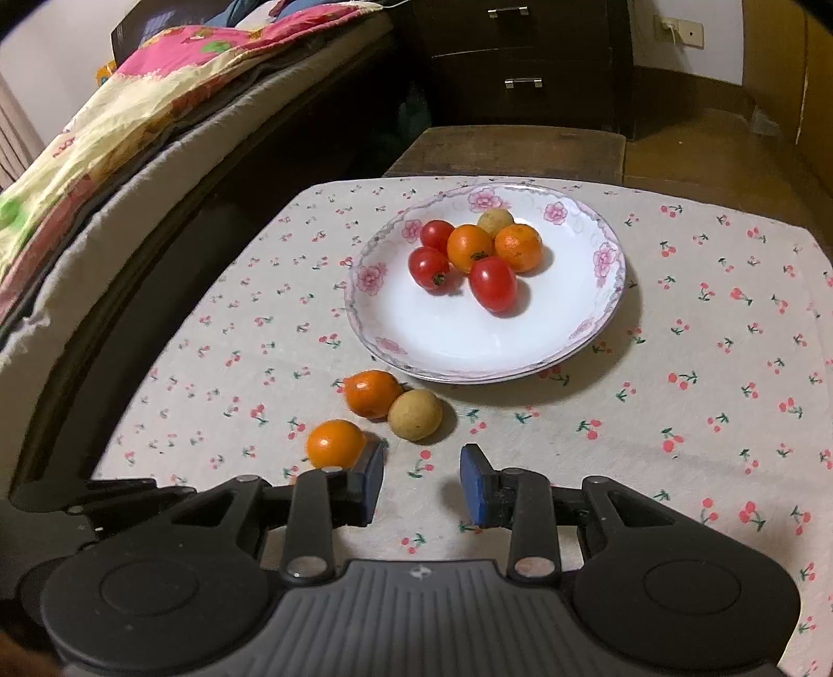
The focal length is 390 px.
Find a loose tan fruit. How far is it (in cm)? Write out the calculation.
Position in the image: (415, 414)
Edges: (399, 437), (432, 393)
Span in pixels = √((432 - 399)² + (437 - 393)²) = 55 px
Real span ≈ 3.1 cm
Distance = focal length × real span / span in pixels = 390 × 3.1 / 55 = 22.0 cm
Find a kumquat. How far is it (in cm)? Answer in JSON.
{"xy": [336, 443], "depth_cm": 20.7}
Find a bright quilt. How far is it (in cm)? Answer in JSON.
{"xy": [156, 104], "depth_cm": 33.8}
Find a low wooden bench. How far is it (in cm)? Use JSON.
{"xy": [505, 151], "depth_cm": 39.9}
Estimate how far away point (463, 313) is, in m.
0.261
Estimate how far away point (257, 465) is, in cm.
24.5
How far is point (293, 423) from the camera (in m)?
0.256
